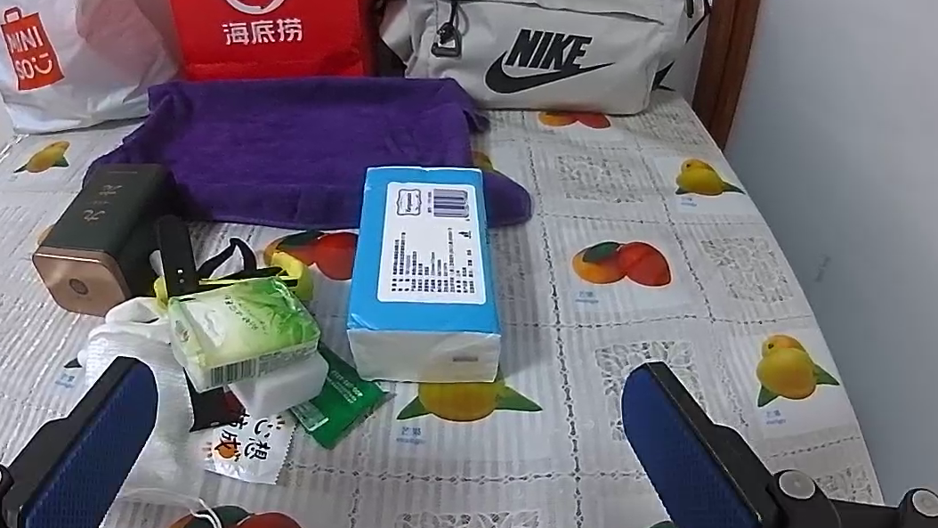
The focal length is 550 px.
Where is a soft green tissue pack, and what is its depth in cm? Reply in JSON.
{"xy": [243, 329], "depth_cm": 28.3}
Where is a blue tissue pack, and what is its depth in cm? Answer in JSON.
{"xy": [421, 321], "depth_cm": 30.6}
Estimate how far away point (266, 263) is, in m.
0.43
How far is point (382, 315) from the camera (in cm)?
31.1
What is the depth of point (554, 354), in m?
0.35
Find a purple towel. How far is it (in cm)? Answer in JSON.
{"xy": [278, 152], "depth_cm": 54.7}
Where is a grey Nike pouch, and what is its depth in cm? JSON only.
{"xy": [539, 28], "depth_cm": 55.1}
